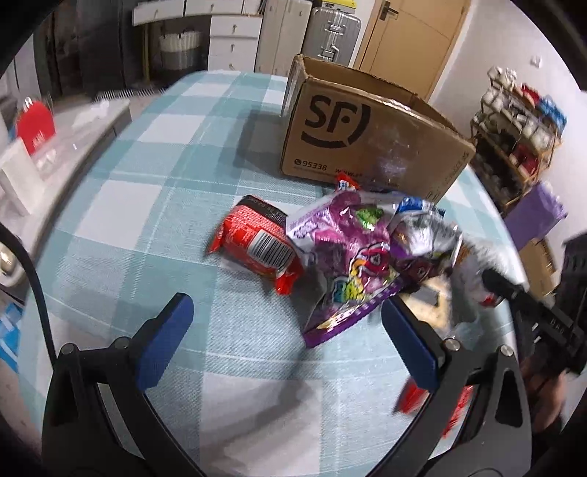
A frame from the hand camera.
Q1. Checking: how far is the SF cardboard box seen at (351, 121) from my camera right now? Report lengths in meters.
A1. The SF cardboard box seen at (351, 121) sits about 0.209 meters away.

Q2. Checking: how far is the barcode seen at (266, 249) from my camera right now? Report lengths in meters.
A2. The barcode seen at (266, 249) sits about 0.176 meters away.

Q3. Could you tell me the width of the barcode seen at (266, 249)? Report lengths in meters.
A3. My estimate is 0.023 meters.

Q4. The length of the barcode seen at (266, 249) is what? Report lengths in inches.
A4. close to 1.3 inches

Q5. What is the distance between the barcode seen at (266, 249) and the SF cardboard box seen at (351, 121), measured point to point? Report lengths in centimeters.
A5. It comes to 15.7 centimeters.

